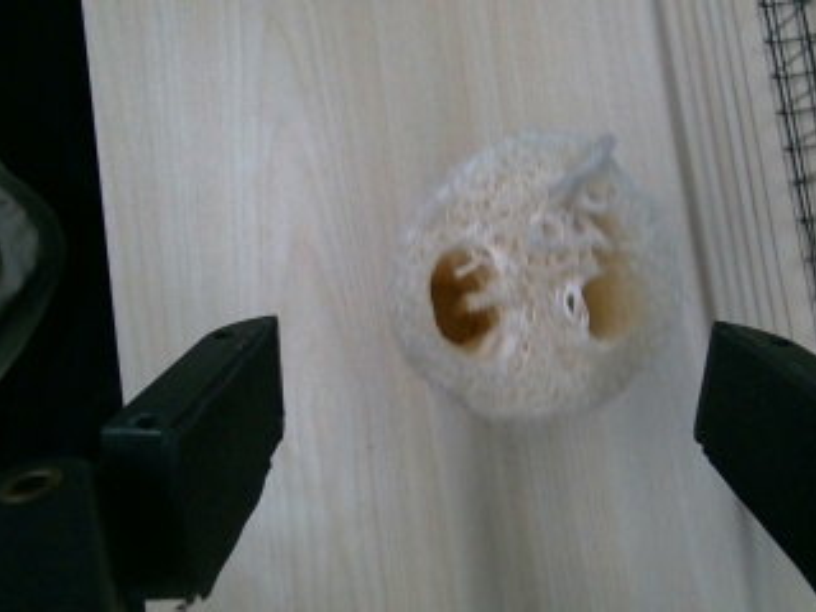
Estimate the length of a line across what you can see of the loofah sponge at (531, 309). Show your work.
Real span ≈ 6.0 cm
Edge pixels: (531, 136), (531, 414)
Span in pixels = 414 - 136 = 278 px
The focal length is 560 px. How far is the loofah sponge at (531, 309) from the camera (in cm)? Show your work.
Depth = focal length × real span / span in pixels = 560 × 6.0 / 278 = 12.1 cm
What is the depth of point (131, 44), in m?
0.205
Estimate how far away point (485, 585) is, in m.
0.191
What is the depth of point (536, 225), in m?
0.119
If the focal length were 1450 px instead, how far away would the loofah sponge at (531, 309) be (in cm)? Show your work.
Depth = focal length × real span / span in pixels = 1450 × 6.0 / 278 = 31.3 cm
